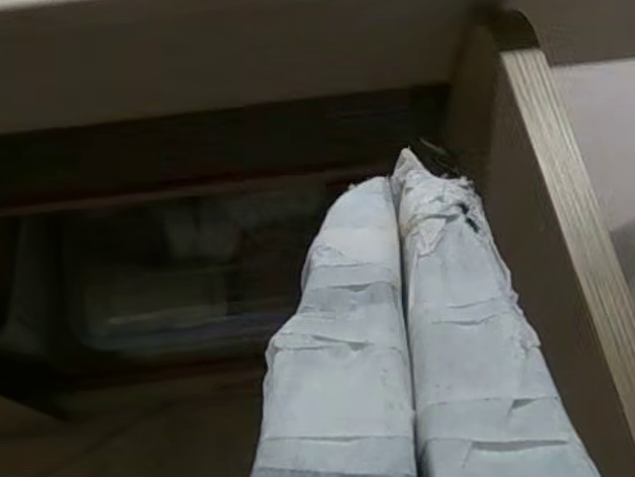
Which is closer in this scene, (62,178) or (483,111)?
(483,111)

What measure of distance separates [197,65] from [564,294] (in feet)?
0.539

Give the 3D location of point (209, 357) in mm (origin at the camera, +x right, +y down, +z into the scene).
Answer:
(-134, 146, 1031)

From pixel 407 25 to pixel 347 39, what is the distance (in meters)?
0.024

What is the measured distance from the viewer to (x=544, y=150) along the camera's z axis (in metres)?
0.290

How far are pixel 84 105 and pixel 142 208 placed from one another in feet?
1.818

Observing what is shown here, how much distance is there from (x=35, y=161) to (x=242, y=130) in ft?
0.579

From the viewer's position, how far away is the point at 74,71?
1.047 feet

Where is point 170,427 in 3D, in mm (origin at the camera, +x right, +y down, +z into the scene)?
(-197, 251, 1118)

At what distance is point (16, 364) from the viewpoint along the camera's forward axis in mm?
948

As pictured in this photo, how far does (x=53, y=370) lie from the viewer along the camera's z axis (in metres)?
1.010

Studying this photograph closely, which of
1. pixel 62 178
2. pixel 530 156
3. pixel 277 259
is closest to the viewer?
pixel 530 156

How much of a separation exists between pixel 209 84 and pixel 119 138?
0.382m

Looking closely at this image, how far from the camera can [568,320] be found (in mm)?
292

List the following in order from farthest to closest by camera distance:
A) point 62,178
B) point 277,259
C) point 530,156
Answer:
point 277,259 > point 62,178 > point 530,156

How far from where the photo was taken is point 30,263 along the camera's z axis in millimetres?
933

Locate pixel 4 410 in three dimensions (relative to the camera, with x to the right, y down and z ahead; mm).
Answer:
(-344, 189, 922)

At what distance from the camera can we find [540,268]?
30.9 centimetres

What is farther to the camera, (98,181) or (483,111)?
(98,181)

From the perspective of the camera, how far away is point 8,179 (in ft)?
2.320

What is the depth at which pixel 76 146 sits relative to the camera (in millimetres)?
711

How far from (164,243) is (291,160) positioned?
24.4 centimetres
